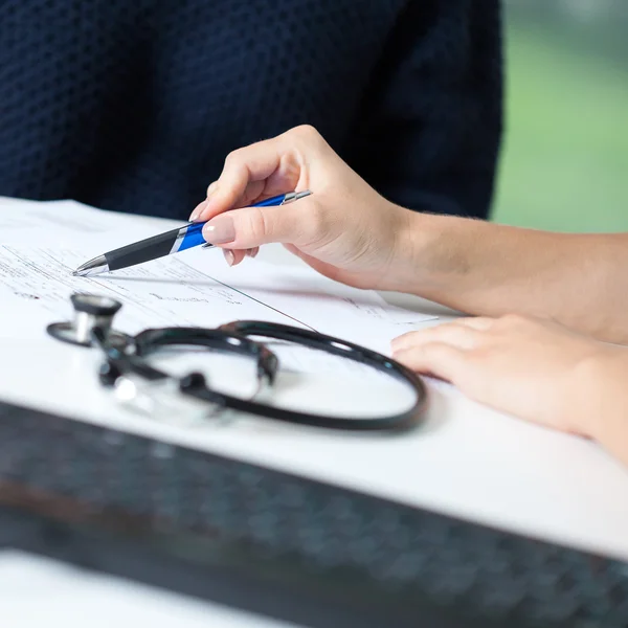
the stethoscope at <231, 340>–the stethoscope chest piece at <89, 321> distance - 0.076 m
the stethoscope chest piece at <89, 321> depth from viewpoint - 0.618 m
